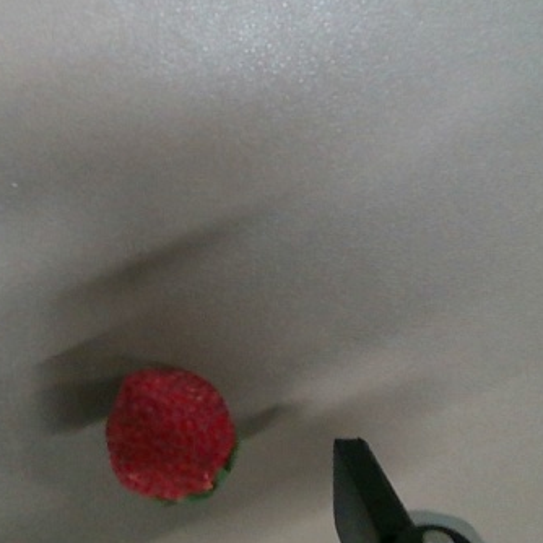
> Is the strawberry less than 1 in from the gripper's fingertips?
yes
